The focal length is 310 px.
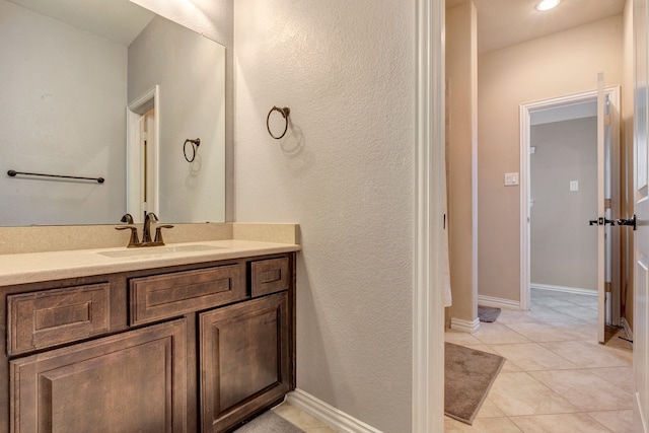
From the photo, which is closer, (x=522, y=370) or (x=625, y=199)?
(x=522, y=370)

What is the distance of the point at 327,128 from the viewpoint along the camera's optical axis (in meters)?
1.46

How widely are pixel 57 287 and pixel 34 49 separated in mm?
1059

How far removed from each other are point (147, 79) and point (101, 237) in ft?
2.73

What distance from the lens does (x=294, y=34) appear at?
1.58 m

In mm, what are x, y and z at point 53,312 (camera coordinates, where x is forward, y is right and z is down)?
(870, -756, 268)

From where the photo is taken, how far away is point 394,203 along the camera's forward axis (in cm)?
125

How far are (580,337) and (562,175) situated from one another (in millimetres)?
2431

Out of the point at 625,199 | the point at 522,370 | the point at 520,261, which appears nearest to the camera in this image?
the point at 522,370

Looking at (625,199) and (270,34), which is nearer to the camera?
(270,34)

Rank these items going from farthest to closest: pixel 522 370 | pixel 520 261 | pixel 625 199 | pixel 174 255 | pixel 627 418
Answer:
pixel 520 261, pixel 625 199, pixel 522 370, pixel 627 418, pixel 174 255

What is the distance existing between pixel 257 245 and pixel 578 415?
1735mm

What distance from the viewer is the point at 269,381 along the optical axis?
1472 millimetres

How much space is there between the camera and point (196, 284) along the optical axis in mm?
1190

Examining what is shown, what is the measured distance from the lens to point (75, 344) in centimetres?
91

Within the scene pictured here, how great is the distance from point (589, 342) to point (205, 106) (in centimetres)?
316

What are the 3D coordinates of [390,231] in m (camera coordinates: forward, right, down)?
(1.26, 0.27, 0.06)

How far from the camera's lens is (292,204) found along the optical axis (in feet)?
5.26

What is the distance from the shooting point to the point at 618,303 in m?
2.67

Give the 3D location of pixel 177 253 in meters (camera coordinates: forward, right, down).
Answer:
(1.35, -0.63, 0.16)

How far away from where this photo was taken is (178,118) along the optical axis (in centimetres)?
177

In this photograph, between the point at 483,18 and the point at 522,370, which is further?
the point at 483,18

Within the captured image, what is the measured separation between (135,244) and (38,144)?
21.6 inches
